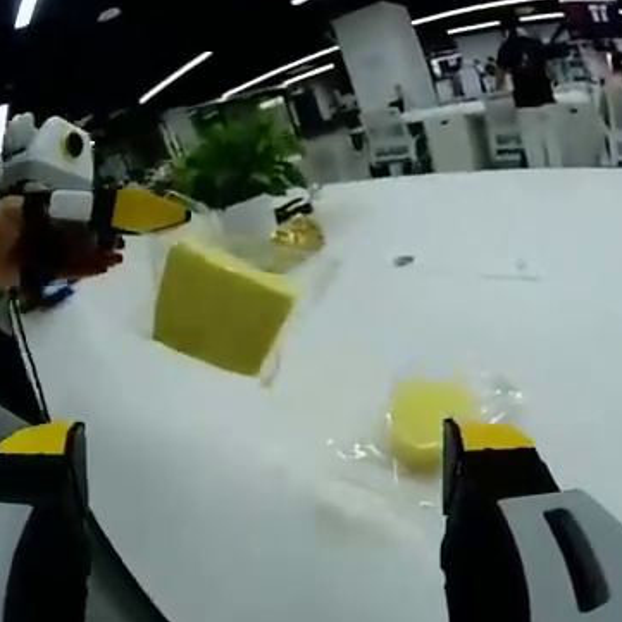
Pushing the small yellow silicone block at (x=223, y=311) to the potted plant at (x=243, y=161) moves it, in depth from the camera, farther
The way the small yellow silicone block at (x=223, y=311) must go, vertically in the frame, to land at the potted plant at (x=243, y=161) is up.
